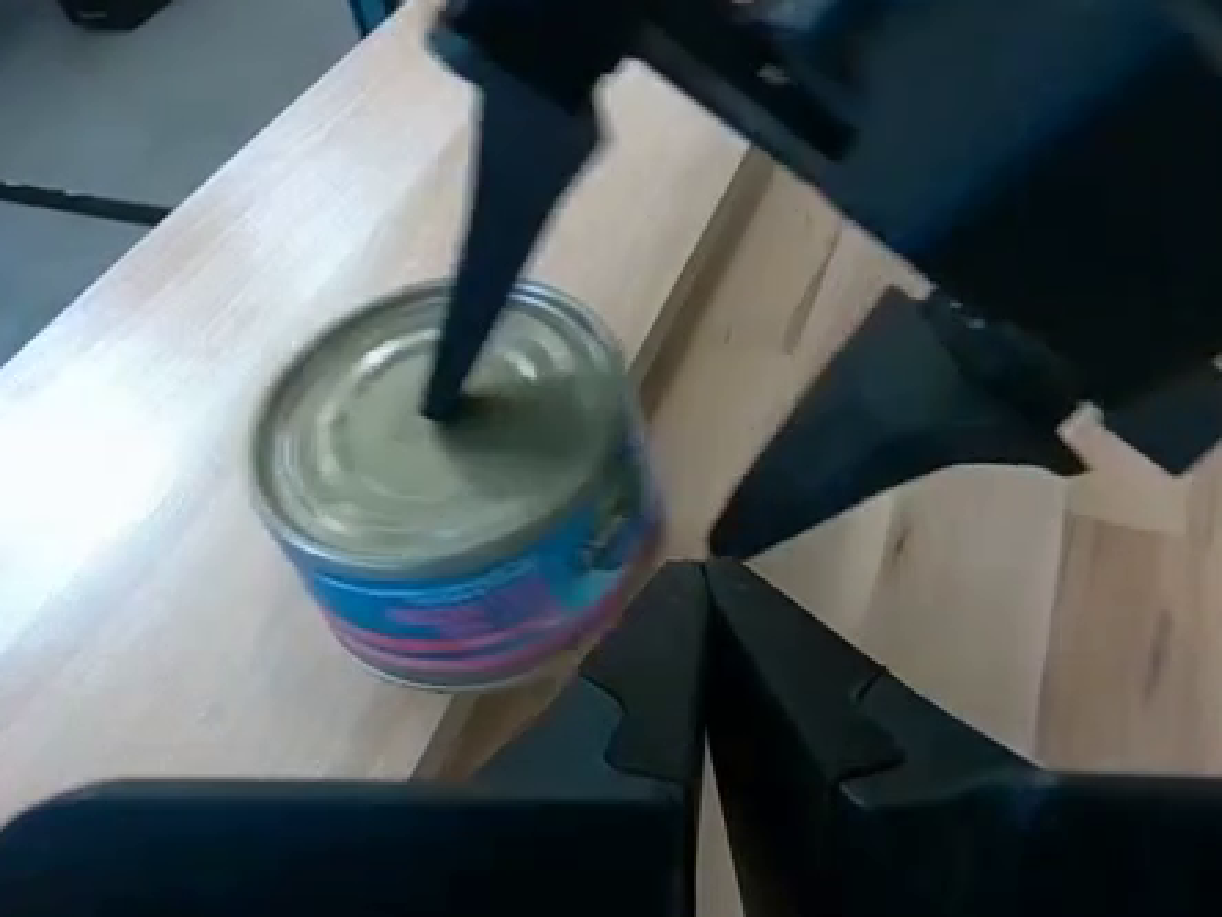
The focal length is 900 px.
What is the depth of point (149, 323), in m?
0.29
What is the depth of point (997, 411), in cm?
16.6
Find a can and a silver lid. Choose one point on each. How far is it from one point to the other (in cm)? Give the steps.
Can: pixel (466, 527), depth ≈ 16.1 cm
Silver lid: pixel (405, 494), depth ≈ 16.7 cm
Offset in the image plane ≈ 1.4 cm
Depth offset = 16.7 − 16.1 = 0.6 cm
Total distance = √(offset in the image plane² + depth offset²) = √(1.4² + 0.6²) = 1.5 cm
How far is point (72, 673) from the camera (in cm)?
20.5
